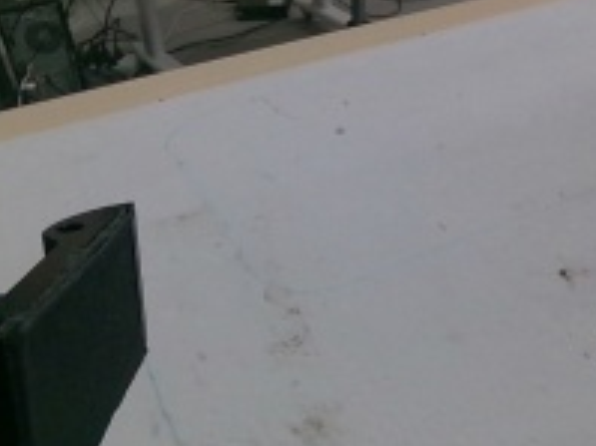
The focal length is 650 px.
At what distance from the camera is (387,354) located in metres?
0.248

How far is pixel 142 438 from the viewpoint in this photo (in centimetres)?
22.8

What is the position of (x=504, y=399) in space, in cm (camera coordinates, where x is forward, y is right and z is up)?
(22.8, 7.3, -6.2)

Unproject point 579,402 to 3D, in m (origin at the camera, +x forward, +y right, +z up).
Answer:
(0.225, 0.099, -0.063)

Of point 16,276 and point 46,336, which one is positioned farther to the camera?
point 16,276

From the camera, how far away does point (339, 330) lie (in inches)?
10.24

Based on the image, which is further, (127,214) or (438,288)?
(438,288)

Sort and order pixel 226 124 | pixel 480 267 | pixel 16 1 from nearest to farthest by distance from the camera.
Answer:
1. pixel 480 267
2. pixel 226 124
3. pixel 16 1

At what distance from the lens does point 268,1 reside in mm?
2311

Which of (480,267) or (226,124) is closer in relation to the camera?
(480,267)

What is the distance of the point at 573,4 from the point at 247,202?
0.348m

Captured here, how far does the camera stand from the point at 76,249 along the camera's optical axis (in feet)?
0.282

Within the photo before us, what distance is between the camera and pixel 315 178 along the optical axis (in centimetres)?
34.6

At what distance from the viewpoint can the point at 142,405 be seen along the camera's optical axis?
0.783 feet

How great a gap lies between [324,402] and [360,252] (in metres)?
0.083

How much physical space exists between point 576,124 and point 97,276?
1.142 ft

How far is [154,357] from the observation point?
25.6 cm

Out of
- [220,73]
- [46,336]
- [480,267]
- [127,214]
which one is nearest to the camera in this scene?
[46,336]

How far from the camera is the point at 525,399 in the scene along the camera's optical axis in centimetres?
22.8

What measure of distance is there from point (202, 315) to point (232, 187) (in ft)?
0.306

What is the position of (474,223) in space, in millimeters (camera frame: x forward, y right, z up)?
(307, 84, 0)

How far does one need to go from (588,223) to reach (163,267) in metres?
0.198

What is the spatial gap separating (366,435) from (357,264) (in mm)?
87
